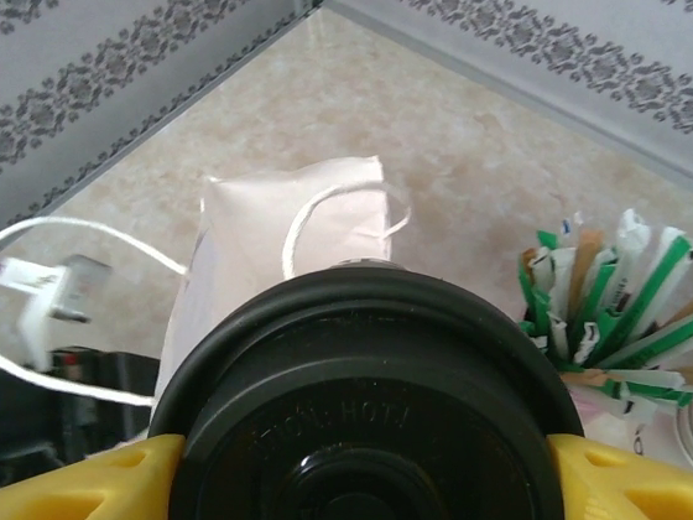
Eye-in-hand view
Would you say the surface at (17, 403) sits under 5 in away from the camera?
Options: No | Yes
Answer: No
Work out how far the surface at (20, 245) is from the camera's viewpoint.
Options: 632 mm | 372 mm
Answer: 632 mm
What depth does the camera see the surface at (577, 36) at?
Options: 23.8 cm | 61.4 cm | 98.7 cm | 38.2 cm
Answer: 61.4 cm
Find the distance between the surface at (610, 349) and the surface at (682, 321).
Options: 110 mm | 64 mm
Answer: 64 mm
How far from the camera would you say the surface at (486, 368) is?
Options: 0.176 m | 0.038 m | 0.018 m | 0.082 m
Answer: 0.082 m
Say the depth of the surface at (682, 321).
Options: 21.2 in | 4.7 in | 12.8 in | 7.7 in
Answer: 12.8 in
